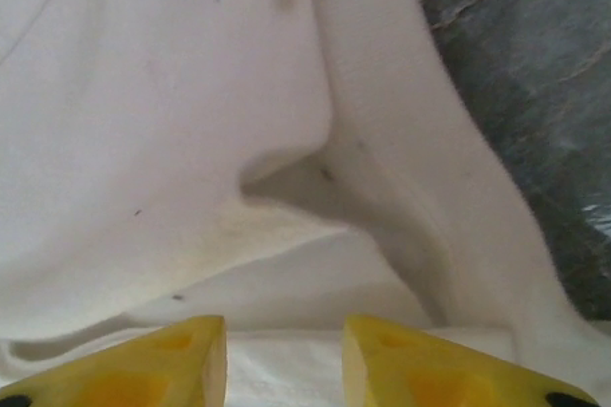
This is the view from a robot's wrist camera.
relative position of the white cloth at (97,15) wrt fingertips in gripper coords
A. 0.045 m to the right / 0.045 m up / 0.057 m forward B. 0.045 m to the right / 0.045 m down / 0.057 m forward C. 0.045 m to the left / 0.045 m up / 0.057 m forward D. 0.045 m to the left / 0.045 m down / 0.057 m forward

C.

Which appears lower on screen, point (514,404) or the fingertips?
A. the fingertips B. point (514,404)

B.

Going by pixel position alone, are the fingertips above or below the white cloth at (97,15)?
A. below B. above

A.

